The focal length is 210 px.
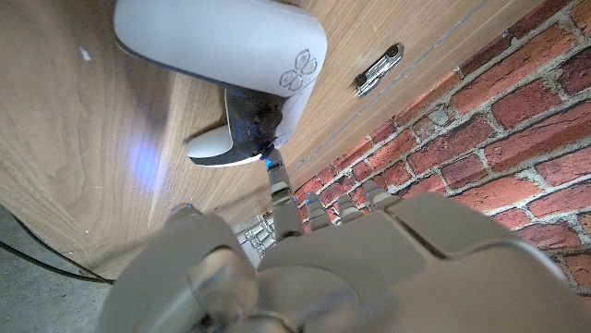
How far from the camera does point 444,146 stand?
0.53 meters

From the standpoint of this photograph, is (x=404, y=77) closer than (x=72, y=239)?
No

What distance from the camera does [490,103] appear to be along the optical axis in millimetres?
450

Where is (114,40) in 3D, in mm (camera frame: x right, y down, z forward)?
(-91, -63, 106)

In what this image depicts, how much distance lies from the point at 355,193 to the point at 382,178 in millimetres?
124

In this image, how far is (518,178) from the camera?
1.395 ft

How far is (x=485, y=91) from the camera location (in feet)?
1.49

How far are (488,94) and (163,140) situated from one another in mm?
623

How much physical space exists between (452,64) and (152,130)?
0.58 m

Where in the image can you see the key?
[379,68]

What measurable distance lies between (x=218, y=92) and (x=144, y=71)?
2.19 inches

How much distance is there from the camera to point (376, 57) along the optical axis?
0.26m

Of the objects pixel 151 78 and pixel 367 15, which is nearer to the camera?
pixel 151 78

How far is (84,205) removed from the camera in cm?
22.1

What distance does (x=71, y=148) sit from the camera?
15.0cm

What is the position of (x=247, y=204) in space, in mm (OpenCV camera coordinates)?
(-150, 102, 698)

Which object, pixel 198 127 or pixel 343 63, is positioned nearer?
pixel 198 127

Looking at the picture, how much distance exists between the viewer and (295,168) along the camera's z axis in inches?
22.90

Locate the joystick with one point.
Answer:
[242,76]
